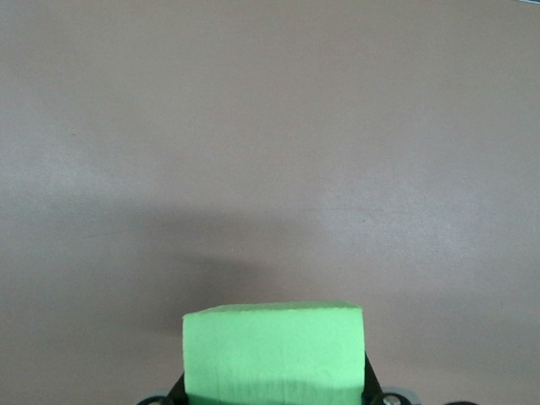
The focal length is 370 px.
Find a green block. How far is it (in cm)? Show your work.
Location: (273, 371)
Opposite edges: (184, 378), (363, 378)
Apparent size = 363 - 184 = 179 px
Physical size ≈ 5.8 cm
Depth = focal length * physical size / apparent size = 370 * 5.8 / 179 = 12.0 cm
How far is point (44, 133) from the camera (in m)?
0.325
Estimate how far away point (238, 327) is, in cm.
11.7
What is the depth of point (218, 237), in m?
0.331
